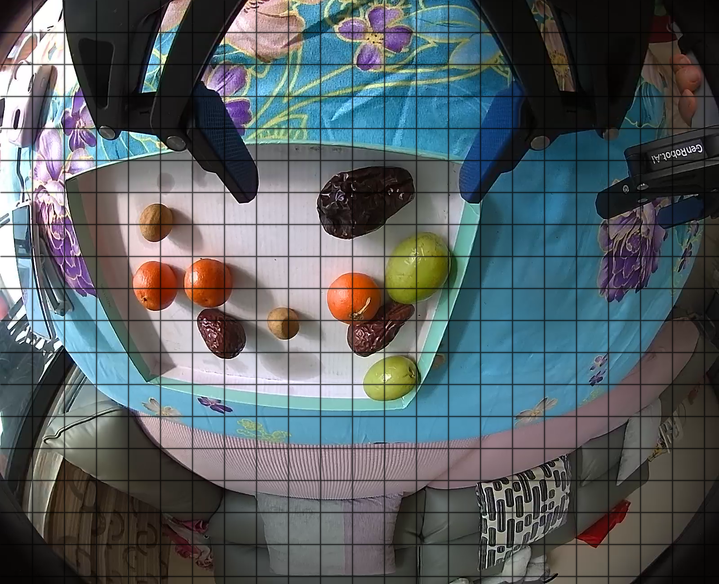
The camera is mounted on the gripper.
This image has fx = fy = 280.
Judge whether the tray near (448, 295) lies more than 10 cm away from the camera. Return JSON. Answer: {"result": true}
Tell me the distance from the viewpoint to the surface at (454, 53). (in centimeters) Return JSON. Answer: {"result_cm": 11.6}
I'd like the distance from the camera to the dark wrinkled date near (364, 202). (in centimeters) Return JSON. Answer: {"result_cm": 14.0}
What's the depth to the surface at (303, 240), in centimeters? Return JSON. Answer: {"result_cm": 18.0}
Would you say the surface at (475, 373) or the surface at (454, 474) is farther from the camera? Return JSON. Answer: {"result": "surface at (454, 474)"}
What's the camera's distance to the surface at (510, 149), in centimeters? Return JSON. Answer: {"result_cm": 7.1}
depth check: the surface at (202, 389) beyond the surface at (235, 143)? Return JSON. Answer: {"result": true}
